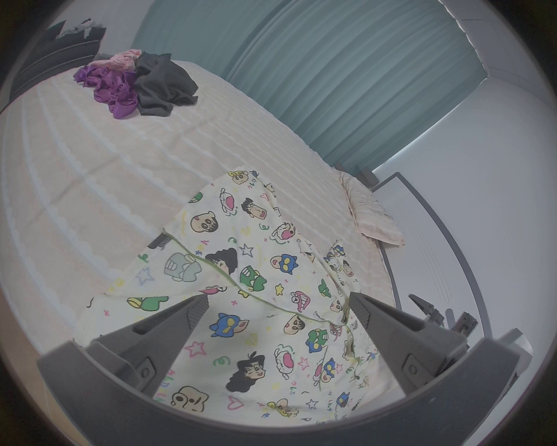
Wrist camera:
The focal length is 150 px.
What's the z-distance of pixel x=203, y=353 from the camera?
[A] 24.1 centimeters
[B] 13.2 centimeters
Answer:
[B] 13.2 centimeters
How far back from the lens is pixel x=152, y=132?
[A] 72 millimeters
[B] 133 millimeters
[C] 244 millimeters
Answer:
[C] 244 millimeters
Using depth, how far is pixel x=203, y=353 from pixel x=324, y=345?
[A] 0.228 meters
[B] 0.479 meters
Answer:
[A] 0.228 meters
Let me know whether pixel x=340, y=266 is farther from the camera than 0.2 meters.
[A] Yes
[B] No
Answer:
[A] Yes
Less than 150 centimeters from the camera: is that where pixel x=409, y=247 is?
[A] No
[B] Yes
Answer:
[B] Yes
